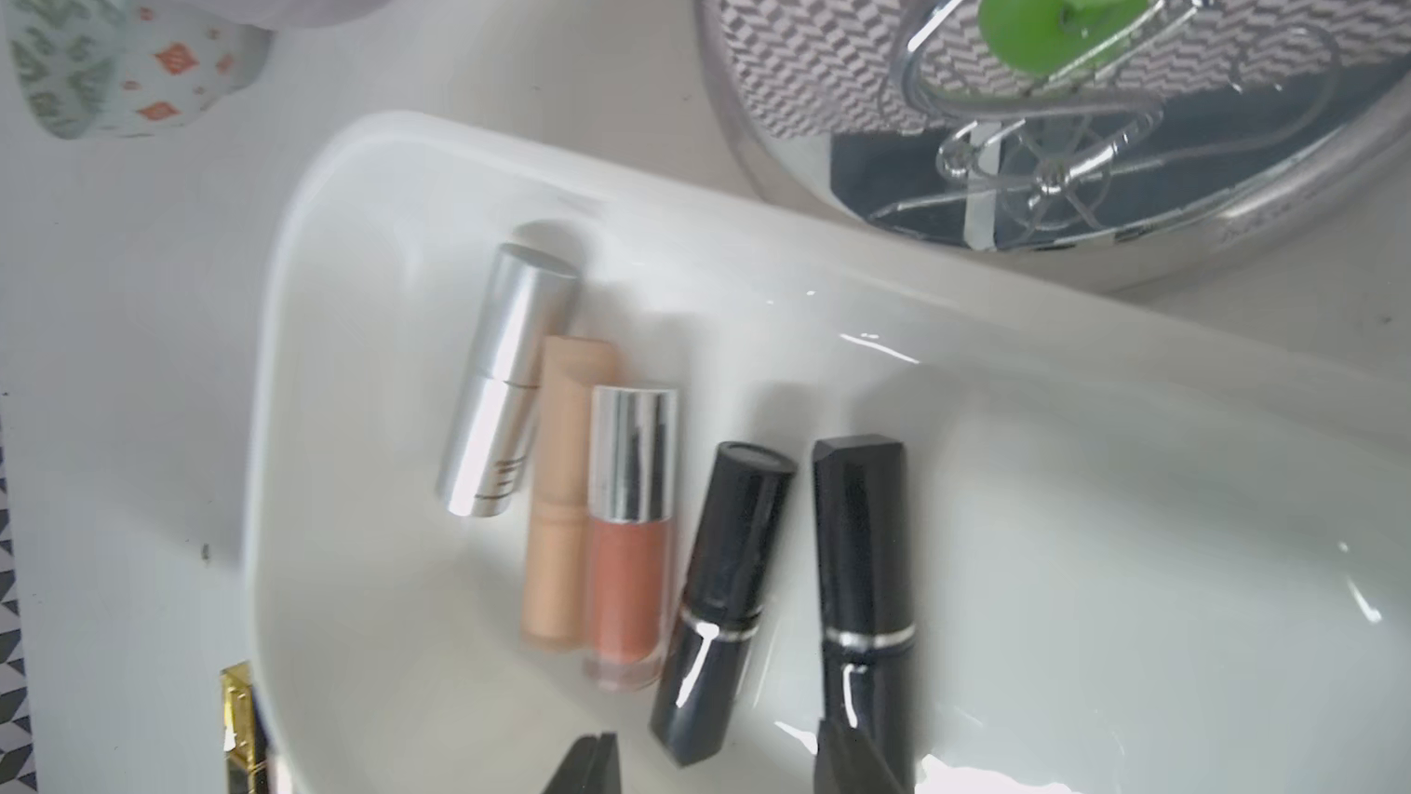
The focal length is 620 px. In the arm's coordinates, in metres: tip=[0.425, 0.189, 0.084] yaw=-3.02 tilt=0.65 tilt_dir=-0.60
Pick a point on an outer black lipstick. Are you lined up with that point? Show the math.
Outer black lipstick: at (859, 549)
Where the gripper would land if lowered straight down: (809, 641)
Gap right in the picture ~ 0.012 m
Gap up in the picture ~ 0.022 m
Picture right, in the arm's axes = (cos(yaw), sin(yaw)) = (cos(-3.02), sin(-3.02)) = (-0.993, -0.121)
Picture up, in the arm's axes = (-sin(yaw), cos(yaw)) = (0.121, -0.993)
Move = gap right * picture right + gap up * picture up = 0.012 * (-0.993, -0.121) + 0.022 * (0.121, -0.993) = (-0.009, -0.023) m
Goal = tip + move = (0.425, 0.189) + (-0.009, -0.023) = (0.416, 0.166) m
Distance to move = sqrt((-0.009)**2 + (-0.023)**2) = 0.025 m
Lined up (within 0.02 m)? 0.025 >= 0.02, so no
